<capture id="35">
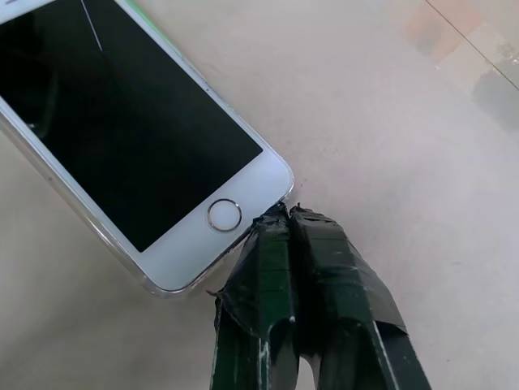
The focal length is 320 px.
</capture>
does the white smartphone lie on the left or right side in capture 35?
Left

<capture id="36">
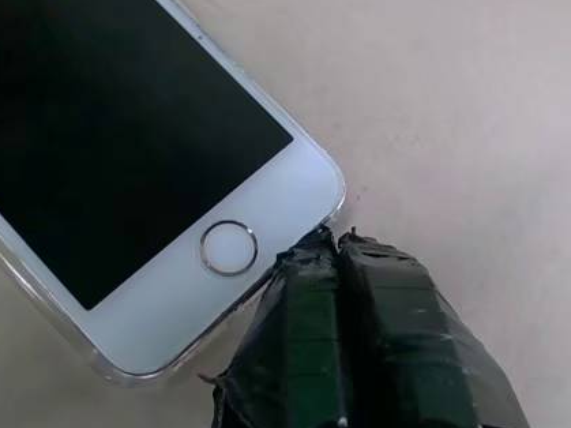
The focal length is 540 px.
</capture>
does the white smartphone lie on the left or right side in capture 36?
Left

